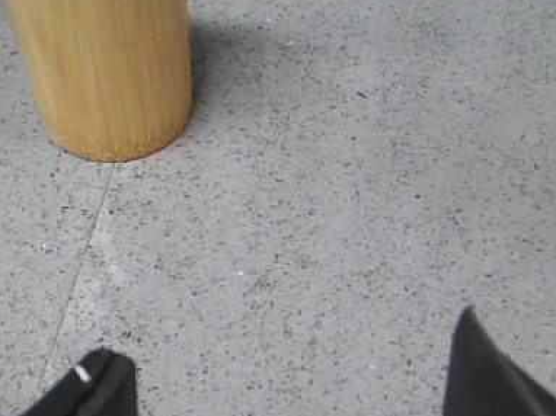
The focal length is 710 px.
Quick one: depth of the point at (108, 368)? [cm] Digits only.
10.3
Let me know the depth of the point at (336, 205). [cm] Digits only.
35.4
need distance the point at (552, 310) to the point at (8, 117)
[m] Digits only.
0.287
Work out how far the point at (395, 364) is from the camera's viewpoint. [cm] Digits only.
30.6
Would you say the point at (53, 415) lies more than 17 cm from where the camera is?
No.
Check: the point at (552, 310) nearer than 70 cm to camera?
Yes.
